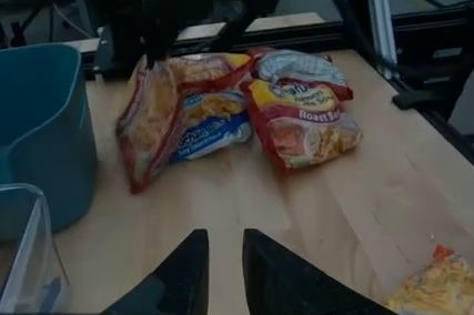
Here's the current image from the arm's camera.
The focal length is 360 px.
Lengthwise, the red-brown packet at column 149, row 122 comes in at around 13.1 centimetres.
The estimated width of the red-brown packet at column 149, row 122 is 6.4 centimetres.
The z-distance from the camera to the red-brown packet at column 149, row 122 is 34.5 centimetres.
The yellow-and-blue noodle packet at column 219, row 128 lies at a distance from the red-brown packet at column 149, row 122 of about 7.9 centimetres.
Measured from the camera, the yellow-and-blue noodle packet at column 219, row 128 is 38.3 centimetres away.
